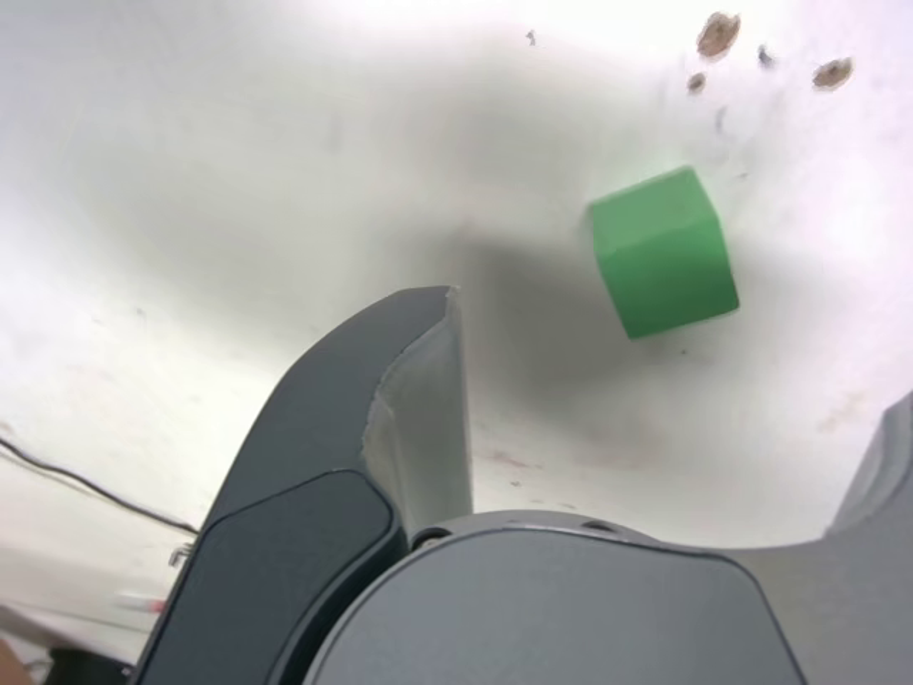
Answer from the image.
Hey, how wide's the green cube, in metres? Number only.
Answer:
0.038
